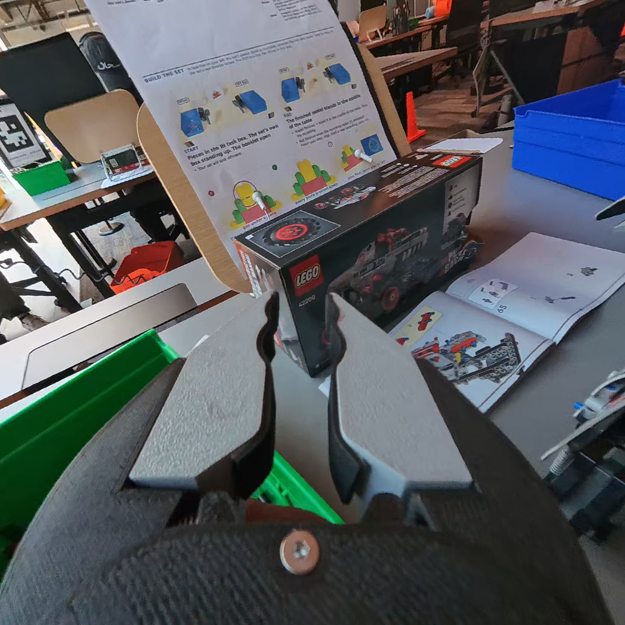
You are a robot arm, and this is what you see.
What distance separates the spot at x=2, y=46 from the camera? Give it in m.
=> 4.251 m
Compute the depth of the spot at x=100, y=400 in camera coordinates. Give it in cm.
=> 28.0 cm
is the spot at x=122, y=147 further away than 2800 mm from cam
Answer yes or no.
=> No
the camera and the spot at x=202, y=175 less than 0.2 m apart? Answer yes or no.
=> No
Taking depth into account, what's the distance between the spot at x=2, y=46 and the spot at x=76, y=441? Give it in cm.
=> 657.2 cm
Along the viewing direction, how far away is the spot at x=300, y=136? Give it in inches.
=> 16.3 in
